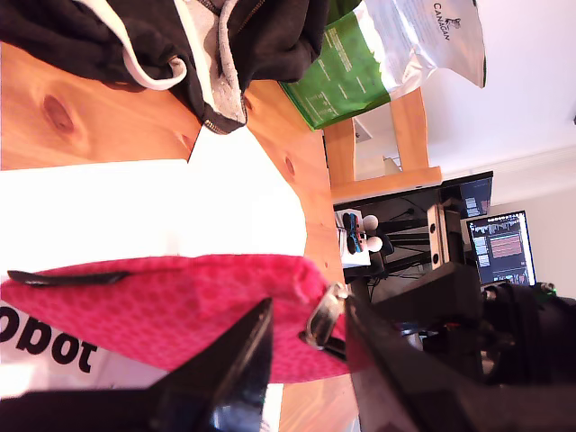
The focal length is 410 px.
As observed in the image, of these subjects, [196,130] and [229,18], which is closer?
[196,130]

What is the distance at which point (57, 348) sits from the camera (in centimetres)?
20.9

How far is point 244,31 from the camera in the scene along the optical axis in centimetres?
40.0

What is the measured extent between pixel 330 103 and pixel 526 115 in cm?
150.7

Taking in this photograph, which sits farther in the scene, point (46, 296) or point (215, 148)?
point (215, 148)

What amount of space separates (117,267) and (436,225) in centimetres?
19.2

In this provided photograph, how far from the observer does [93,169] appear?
25.2 centimetres

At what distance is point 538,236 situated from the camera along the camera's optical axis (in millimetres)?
2439

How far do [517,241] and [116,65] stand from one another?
2.62 meters

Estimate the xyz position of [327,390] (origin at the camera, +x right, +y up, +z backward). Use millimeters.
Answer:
(40, -207, -500)

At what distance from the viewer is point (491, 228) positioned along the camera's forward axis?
8.083 ft

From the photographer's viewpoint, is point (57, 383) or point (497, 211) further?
point (497, 211)

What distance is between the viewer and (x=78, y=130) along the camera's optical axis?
0.816 ft

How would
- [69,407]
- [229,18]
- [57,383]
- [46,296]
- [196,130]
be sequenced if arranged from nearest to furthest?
1. [69,407]
2. [46,296]
3. [57,383]
4. [196,130]
5. [229,18]

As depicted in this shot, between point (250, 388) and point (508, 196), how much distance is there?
265.3 centimetres

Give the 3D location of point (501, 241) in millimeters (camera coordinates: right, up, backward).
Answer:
(1245, -124, -2457)

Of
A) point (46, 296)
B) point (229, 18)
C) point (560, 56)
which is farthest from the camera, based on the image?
point (560, 56)

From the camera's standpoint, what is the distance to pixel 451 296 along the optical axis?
0.674 ft

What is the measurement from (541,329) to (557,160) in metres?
2.40

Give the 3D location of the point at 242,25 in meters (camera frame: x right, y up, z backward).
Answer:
(-0.050, 0.190, -0.398)

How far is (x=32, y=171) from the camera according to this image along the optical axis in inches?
8.54

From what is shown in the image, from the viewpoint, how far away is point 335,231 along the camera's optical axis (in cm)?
65.8

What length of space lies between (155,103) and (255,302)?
231mm
